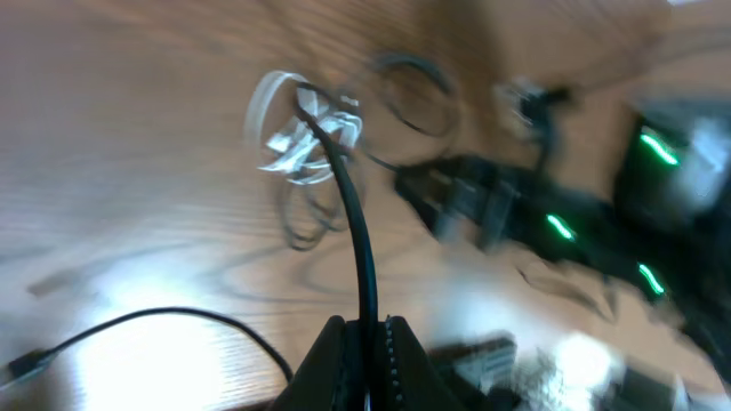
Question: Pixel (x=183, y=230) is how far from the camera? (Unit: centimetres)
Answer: 35.1

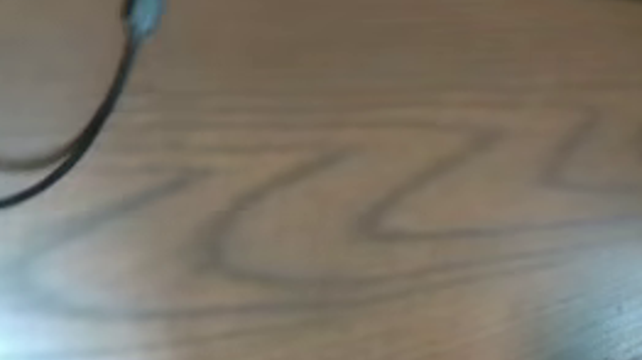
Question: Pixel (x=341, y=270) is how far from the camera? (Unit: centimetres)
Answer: 44.9

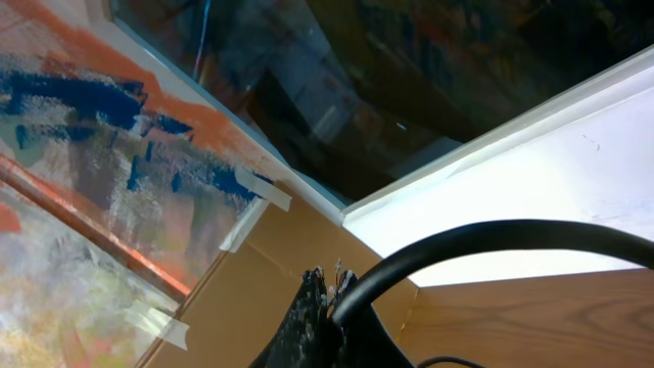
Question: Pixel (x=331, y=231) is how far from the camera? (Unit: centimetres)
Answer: 106.6

